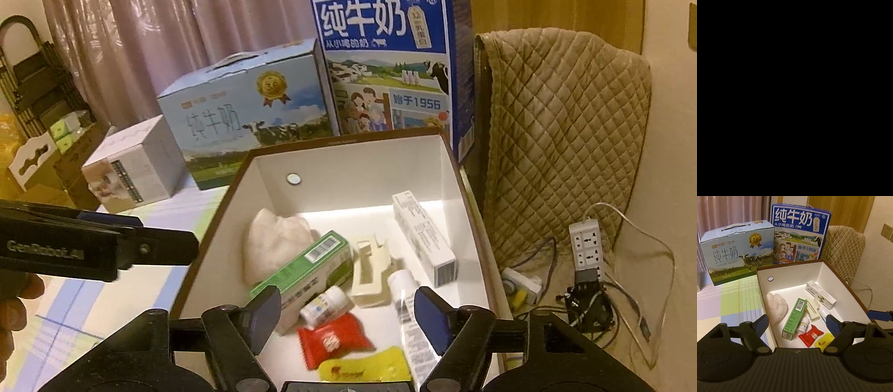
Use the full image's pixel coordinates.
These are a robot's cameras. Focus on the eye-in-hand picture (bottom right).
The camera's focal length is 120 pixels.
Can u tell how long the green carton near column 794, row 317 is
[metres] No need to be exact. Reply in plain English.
The overall length of the green carton near column 794, row 317 works out to 0.12 m.
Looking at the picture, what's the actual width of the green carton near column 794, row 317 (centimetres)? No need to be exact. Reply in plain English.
The width across the green carton near column 794, row 317 works out to 3 cm.
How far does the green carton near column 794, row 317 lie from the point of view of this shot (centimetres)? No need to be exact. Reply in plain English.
Relative to the camera, the green carton near column 794, row 317 sits at a depth of 30 cm.
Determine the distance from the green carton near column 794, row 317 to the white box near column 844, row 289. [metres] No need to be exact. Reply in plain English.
A string stretched from the green carton near column 794, row 317 to the white box near column 844, row 289 would measure 0.18 m.
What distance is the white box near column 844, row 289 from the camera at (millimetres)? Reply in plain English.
The camera sees the white box near column 844, row 289 at a depth of 349 mm.
